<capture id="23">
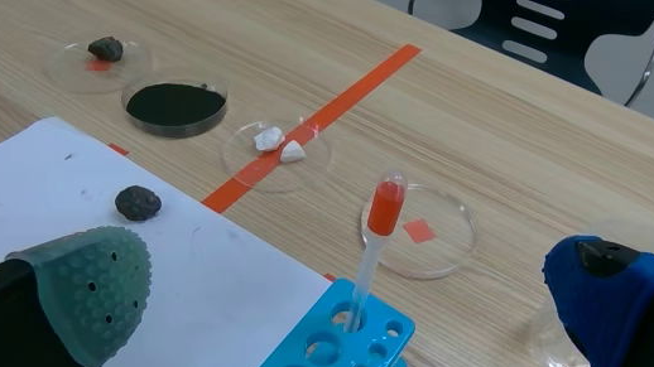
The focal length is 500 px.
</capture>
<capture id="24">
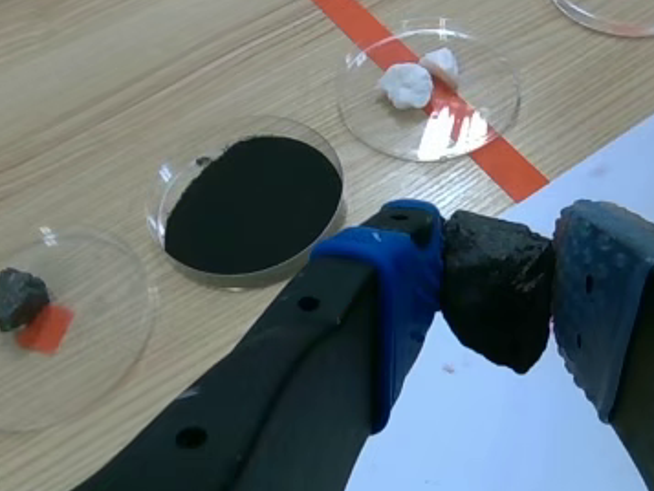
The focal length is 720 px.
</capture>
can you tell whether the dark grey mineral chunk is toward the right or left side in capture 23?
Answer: left
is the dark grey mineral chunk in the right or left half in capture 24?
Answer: right
